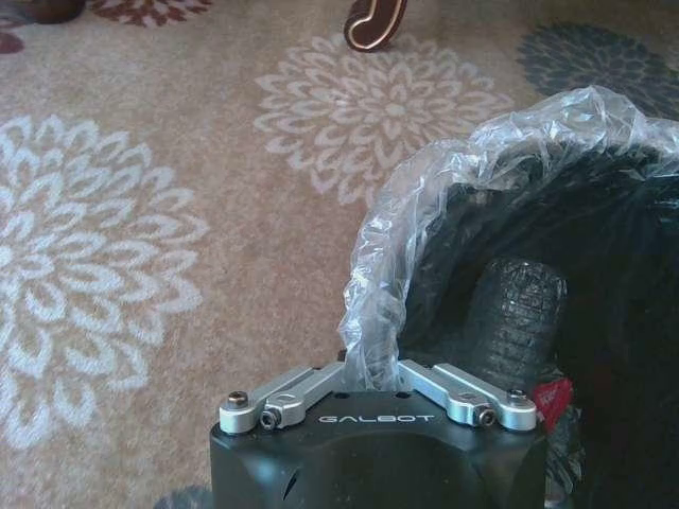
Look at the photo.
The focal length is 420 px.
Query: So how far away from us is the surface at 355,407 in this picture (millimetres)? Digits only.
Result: 135
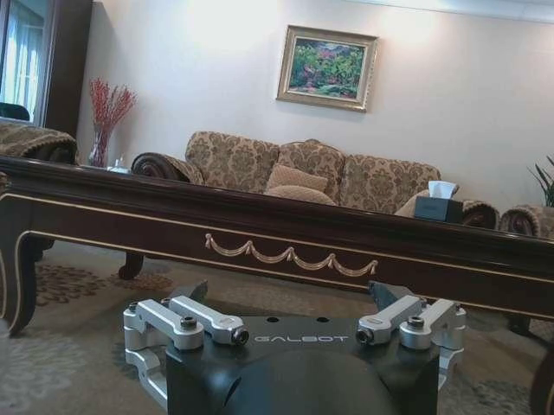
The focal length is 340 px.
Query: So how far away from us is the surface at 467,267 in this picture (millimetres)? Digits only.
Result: 871
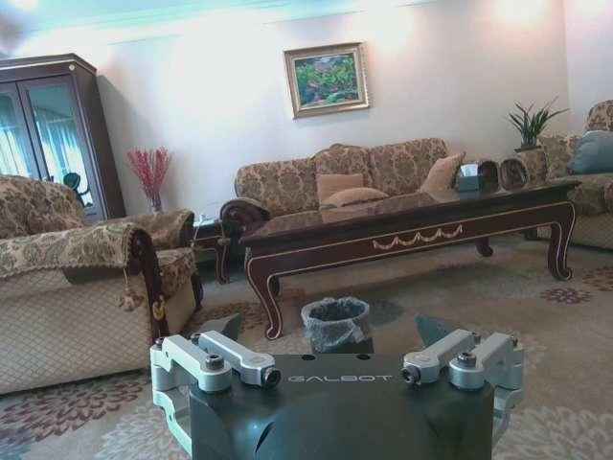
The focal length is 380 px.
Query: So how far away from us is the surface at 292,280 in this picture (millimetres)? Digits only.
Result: 2769
